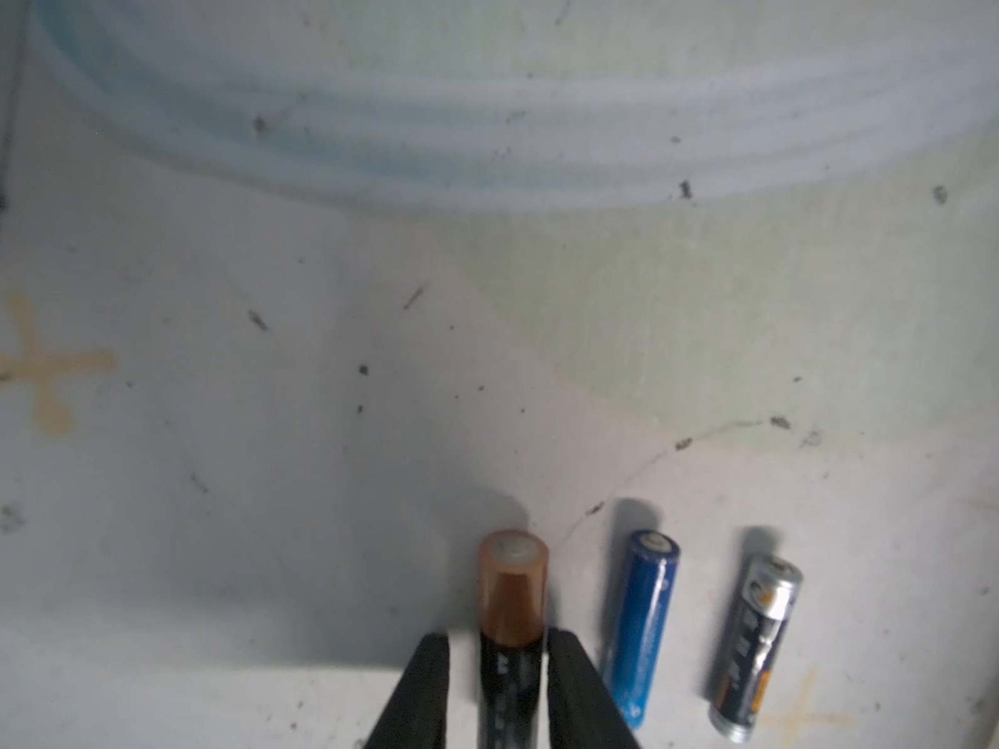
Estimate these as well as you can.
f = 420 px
which direction should the robot hand go, and how much, to face the copper-and-black AA battery at <512, 578> straight on
Reply in plain English. Answer: To line the gripper up with the copper-and-black AA battery at <512, 578>, it should move 0.2 cm right and 2.2 cm up.
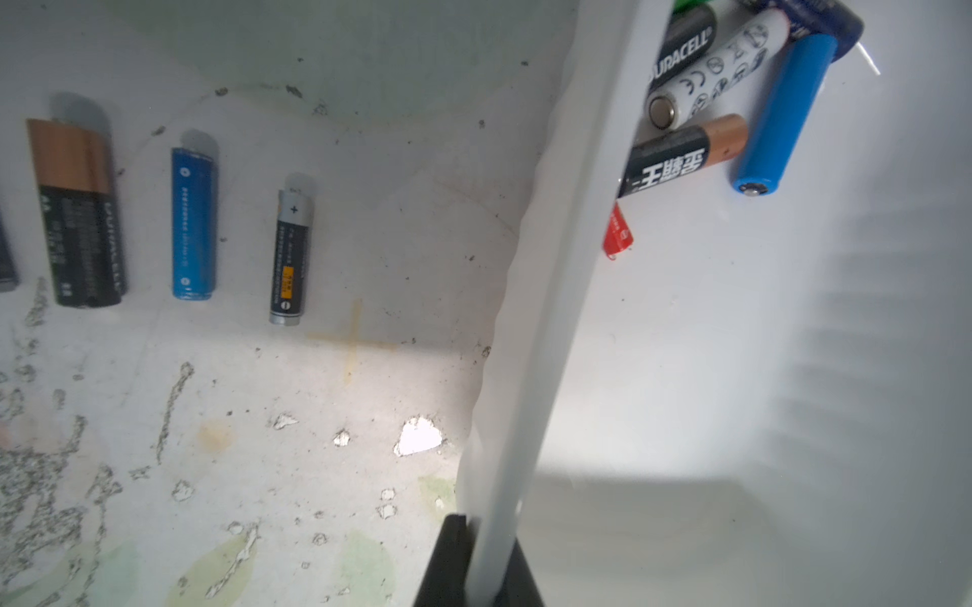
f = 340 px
which direction should the robot hand go, and how much, to face the slim dark battery at <693, 148> straight on
Reply in plain English. Answer: To line the gripper up with the slim dark battery at <693, 148>, it should move 7.3 cm right and 8.5 cm up.
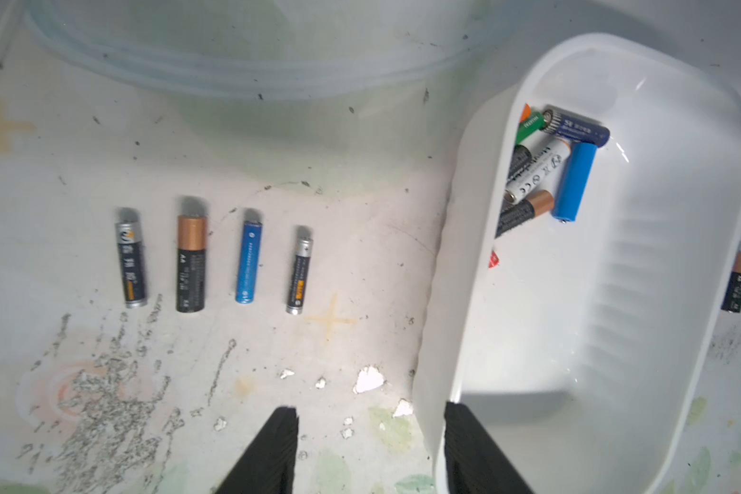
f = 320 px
which direction should the robot hand go, and how much, to face the slim dark battery at <191, 225> straight on
Reply in plain English. Answer: To line the gripper up with the slim dark battery at <191, 225>, it should move 9.3 cm left and 1.3 cm up.
